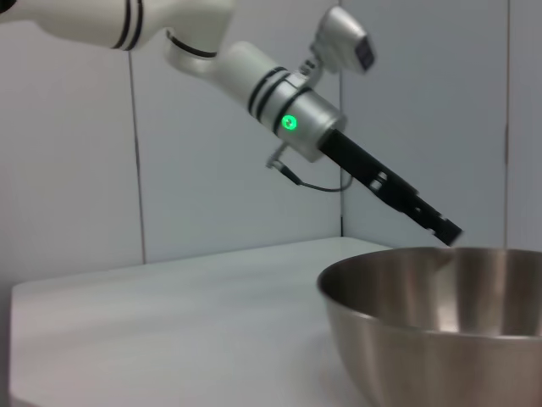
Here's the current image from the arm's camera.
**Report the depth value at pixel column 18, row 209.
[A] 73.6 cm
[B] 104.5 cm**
[A]

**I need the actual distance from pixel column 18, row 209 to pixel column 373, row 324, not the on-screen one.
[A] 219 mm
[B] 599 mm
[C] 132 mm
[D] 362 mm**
[B]

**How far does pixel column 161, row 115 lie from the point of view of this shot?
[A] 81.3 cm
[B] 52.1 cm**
[A]

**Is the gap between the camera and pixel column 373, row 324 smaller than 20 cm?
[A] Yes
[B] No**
[B]

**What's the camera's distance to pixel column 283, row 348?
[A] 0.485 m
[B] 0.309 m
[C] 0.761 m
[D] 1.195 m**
[A]

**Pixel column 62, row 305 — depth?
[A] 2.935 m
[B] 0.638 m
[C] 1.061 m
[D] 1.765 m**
[B]

